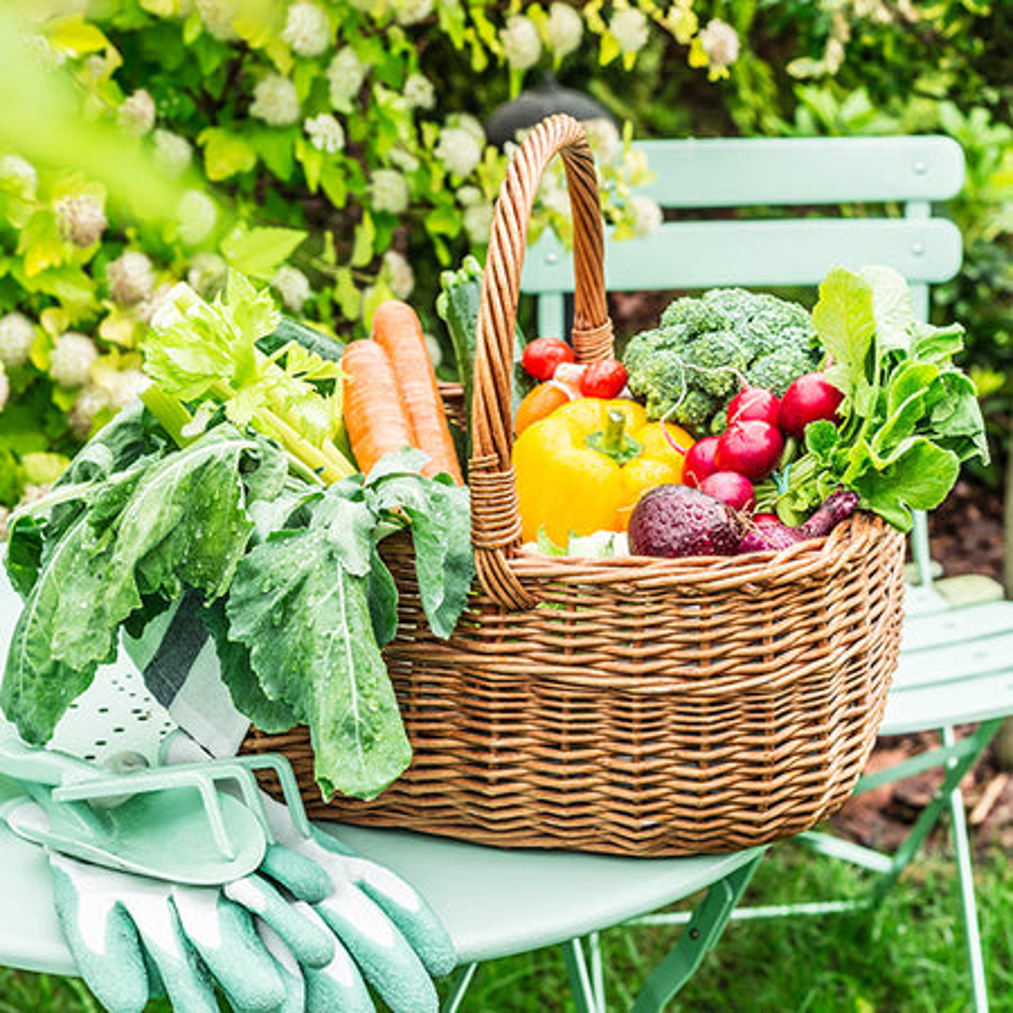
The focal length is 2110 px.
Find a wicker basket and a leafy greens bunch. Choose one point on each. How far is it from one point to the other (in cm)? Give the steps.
Wicker basket: pixel (624, 644), depth ≈ 106.3 cm
Leafy greens bunch: pixel (883, 406), depth ≈ 110.9 cm
Offset across the image ≈ 18.5 cm
Depth offset = 110.9 - 106.3 = 4.6 cm
Straight-line distance = √(offset across the image² + depth offset²) = √(18.5² + 4.6²) = 19.1 cm
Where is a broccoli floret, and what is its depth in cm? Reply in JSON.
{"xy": [719, 354], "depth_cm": 124.5}
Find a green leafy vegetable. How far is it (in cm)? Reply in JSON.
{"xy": [323, 644], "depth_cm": 101.3}
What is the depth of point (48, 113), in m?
1.52
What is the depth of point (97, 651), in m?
1.04
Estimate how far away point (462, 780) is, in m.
1.10
